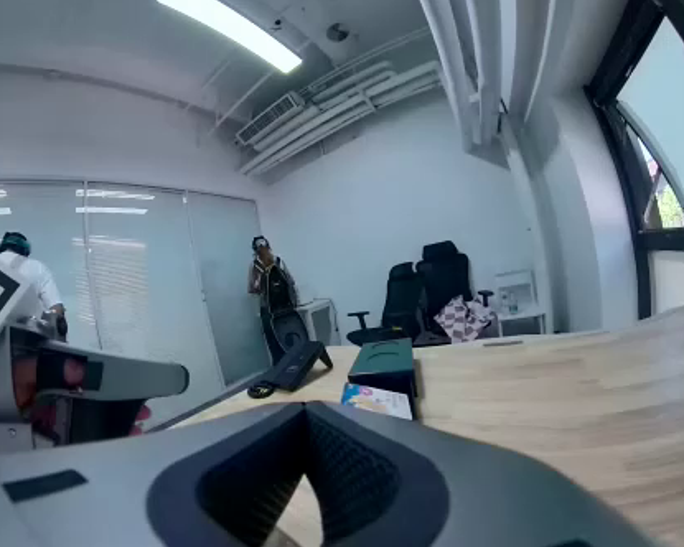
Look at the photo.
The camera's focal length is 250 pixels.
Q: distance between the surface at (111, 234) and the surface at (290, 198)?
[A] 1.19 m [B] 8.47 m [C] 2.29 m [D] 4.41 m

C

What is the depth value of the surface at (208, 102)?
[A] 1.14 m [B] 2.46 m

B

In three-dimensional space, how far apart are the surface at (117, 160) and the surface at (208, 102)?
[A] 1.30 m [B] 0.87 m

A

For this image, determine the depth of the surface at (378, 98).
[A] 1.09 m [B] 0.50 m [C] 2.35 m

C

